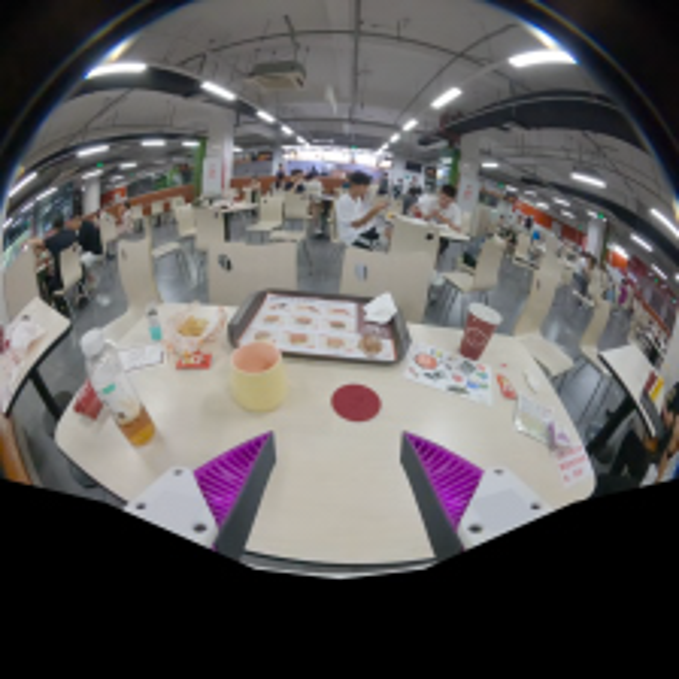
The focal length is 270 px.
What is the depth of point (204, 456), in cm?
34.1
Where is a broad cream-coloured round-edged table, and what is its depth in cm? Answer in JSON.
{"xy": [319, 486], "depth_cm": 33.1}
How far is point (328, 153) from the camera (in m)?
6.401
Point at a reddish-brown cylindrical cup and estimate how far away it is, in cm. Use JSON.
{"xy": [480, 328], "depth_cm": 55.9}
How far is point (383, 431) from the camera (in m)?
0.423
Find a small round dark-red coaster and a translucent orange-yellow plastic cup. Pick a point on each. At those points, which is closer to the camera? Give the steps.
Small round dark-red coaster: pixel (356, 401), depth ~ 47.5 cm
Translucent orange-yellow plastic cup: pixel (262, 377), depth ~ 39.3 cm
Depths: 39.3 < 47.5
Answer: translucent orange-yellow plastic cup
